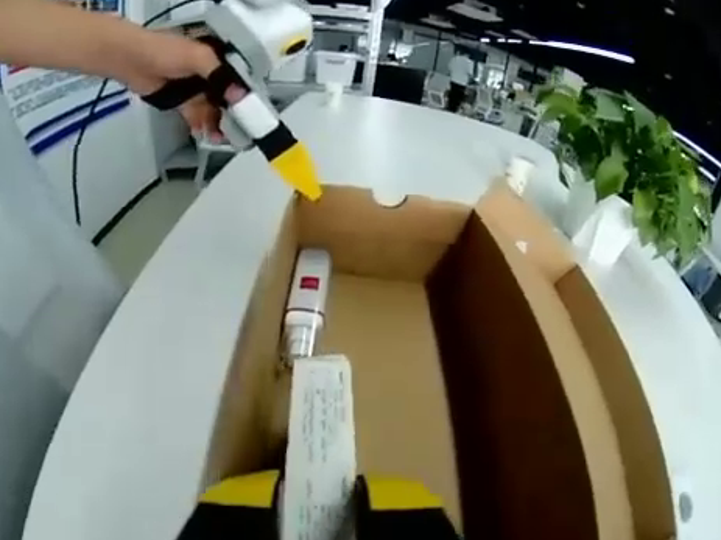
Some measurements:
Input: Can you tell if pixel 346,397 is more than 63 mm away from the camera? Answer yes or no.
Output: yes
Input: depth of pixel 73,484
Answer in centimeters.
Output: 11.1 cm
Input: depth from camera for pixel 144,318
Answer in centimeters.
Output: 22.9 cm
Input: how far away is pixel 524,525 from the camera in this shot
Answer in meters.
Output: 0.118 m
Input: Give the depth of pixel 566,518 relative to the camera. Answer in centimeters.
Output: 9.6 cm
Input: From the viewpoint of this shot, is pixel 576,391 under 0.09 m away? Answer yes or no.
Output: no
